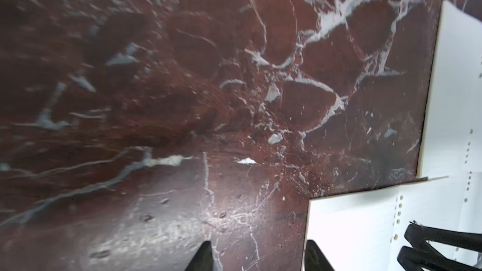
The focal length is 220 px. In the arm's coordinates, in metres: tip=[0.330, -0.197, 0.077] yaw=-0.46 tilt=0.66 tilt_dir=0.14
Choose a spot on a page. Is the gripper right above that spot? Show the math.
Page: pixel (462, 29)
Going straight down, the gripper lands at: (209, 198)
Error right in the picture ≈ 0.366 m
Error up in the picture ≈ 0.149 m
Picture right, in the arm's axes = (cos(yaw), sin(yaw)) = (cos(-0.46), sin(-0.46)) = (0.896, -0.444)
Picture up, in the arm's axes = (-sin(yaw), cos(yaw)) = (0.444, 0.896)
Move = error right × picture right + error up × picture up = 0.366 × (0.896, -0.444) + 0.149 × (0.444, 0.896) = (0.394, -0.029) m
New position = tip + move = (0.330, -0.197) + (0.394, -0.029) = (0.724, -0.226) m
Distance to move = √(0.394² + (-0.029)²) = 0.395 m
Lined up (within 0.02 m)? 0.395 ≥ 0.02, so no
